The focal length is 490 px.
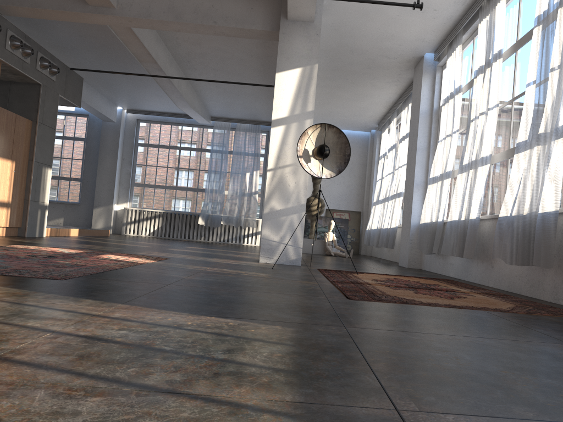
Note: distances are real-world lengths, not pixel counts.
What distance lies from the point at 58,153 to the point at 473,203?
545 inches

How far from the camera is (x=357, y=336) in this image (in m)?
2.10

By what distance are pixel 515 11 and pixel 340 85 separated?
5519 millimetres

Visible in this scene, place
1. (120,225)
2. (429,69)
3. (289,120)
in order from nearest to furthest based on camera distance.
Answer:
1. (289,120)
2. (429,69)
3. (120,225)

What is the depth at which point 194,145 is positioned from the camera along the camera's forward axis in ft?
51.6

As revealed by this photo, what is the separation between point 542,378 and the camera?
164 cm

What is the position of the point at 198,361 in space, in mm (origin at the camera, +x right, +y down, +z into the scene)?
(-320, 431, 1502)

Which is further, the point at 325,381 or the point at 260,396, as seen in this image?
the point at 325,381

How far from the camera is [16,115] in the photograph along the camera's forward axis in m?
8.09

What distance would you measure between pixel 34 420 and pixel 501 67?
20.9ft

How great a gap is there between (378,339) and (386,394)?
742 millimetres

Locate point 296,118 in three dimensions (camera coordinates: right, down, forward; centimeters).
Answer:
(-9, -145, 689)

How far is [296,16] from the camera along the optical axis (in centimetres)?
680

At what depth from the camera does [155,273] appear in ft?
13.4

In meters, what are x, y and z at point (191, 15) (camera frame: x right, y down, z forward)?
(-1.61, -2.99, 7.06)

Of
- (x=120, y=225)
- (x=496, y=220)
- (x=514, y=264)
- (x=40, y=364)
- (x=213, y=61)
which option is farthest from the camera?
(x=120, y=225)

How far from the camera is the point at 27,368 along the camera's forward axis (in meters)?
1.29

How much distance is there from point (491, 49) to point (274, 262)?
4087 millimetres

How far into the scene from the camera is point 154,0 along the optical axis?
705cm

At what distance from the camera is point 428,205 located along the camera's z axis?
8339mm

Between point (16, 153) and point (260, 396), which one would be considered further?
point (16, 153)

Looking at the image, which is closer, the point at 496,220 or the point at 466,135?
the point at 496,220

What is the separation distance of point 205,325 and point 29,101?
8282mm
